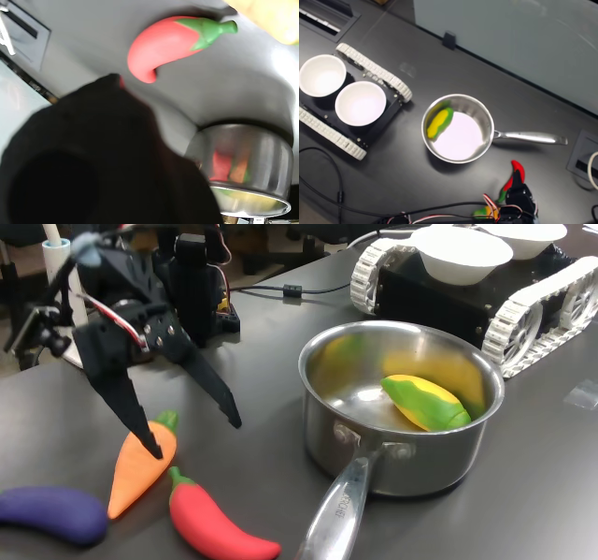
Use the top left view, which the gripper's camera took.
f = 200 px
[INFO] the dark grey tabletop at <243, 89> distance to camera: 20.8 centimeters
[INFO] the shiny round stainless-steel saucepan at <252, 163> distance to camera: 19.9 centimeters
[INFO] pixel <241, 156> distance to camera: 21.1 centimeters
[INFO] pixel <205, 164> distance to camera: 23.2 centimeters
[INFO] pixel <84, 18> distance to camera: 22.6 centimeters
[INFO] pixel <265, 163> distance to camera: 19.5 centimeters
